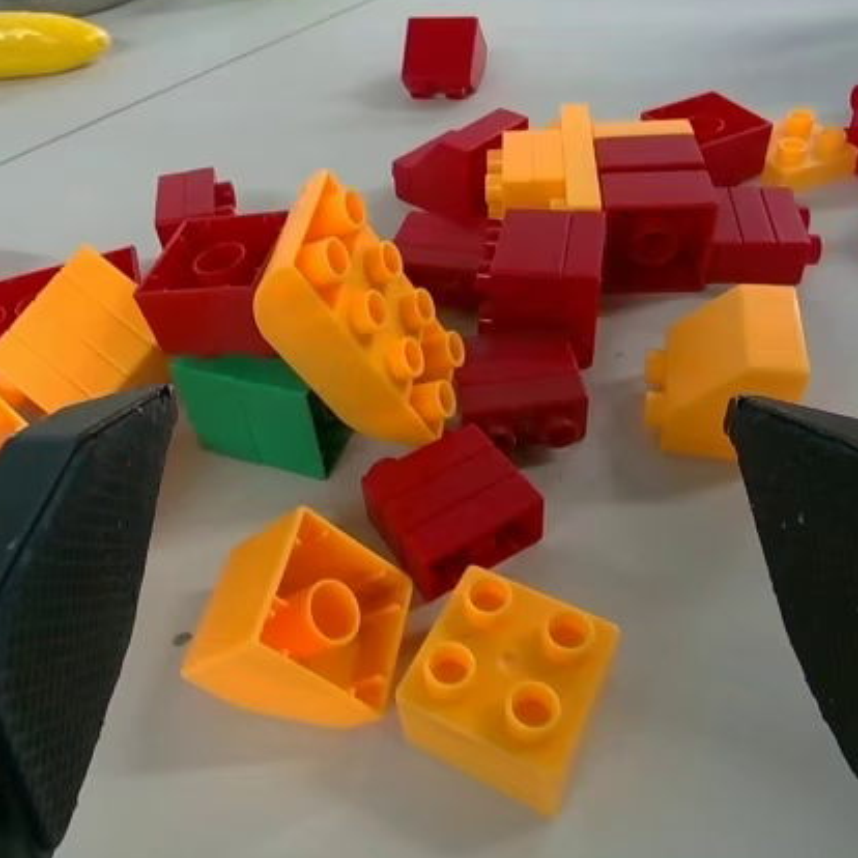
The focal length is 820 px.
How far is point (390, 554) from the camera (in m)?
0.18
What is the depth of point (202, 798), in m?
0.14
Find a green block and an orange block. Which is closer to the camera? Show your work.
Green block: at (251, 409), depth ≈ 19.5 cm
Orange block: at (297, 641), depth ≈ 14.8 cm
Compare the depths: 14.8 < 19.5
Answer: orange block
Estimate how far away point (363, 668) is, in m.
0.16
